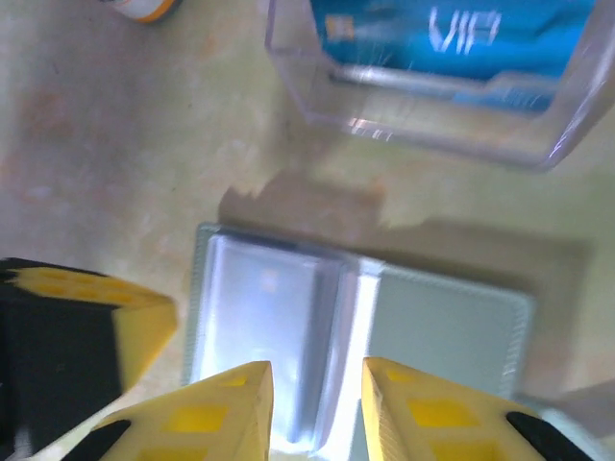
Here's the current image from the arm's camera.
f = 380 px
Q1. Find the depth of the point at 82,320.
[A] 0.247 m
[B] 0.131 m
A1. [B] 0.131 m

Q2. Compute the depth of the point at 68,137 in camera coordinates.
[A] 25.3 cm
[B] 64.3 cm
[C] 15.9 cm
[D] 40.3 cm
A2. [A] 25.3 cm

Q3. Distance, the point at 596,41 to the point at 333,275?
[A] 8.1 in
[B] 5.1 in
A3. [B] 5.1 in

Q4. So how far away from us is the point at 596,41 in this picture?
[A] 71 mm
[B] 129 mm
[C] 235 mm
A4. [B] 129 mm

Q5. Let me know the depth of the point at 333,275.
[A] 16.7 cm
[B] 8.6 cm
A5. [A] 16.7 cm

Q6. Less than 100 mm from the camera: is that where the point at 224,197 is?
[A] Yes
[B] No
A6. [B] No

